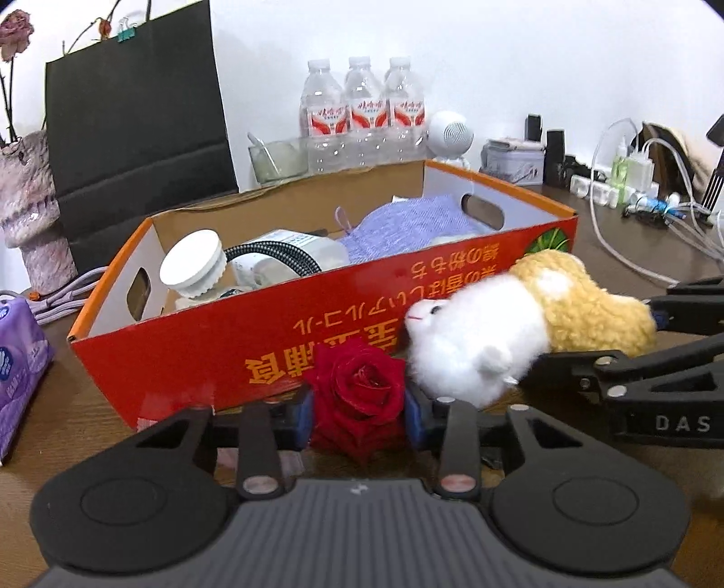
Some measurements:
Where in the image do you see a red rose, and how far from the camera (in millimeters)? column 357, row 385, 130 mm
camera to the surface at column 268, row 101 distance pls 435 mm
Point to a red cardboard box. column 226, row 343
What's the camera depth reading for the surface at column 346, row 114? 437 mm
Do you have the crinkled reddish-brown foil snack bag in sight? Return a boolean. false
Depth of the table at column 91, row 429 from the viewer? 159 mm
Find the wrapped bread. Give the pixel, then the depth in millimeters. wrapped bread not visible
